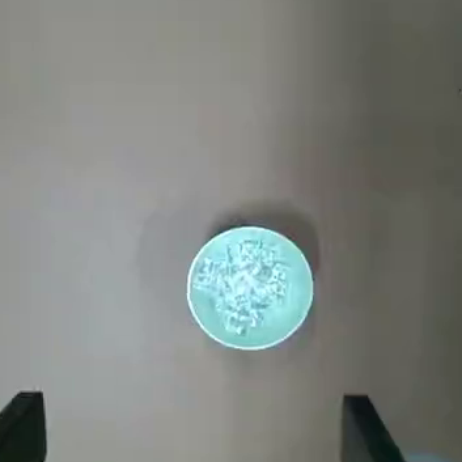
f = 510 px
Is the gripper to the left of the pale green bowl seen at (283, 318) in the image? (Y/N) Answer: Y
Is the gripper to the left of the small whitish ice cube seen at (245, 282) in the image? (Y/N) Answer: Y
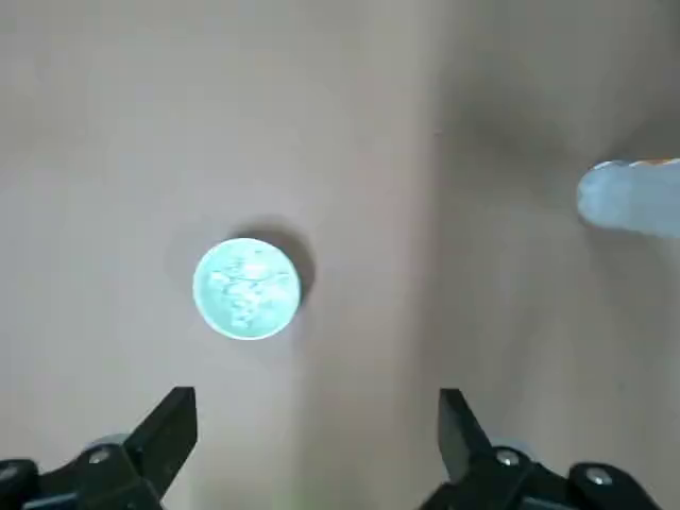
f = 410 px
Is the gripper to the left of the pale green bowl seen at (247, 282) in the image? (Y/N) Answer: N
